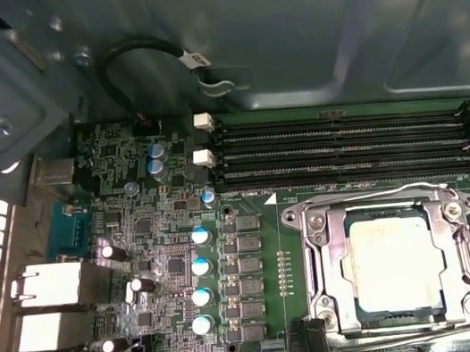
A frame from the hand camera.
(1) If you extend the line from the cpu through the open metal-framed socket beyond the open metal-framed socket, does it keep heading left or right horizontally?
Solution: Left.
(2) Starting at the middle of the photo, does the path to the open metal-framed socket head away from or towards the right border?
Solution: Towards.
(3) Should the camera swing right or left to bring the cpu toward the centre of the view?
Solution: Right.
